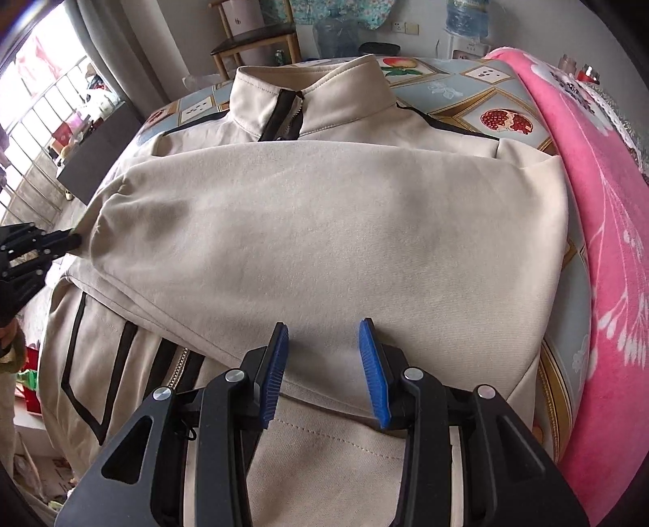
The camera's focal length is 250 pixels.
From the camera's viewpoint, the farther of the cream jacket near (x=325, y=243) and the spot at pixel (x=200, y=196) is the spot at pixel (x=200, y=196).
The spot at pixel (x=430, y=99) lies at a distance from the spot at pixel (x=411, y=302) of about 26.0 cm.
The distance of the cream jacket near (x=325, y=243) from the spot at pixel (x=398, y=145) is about 11.8 cm.
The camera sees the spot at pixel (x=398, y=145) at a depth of 18.7 cm.
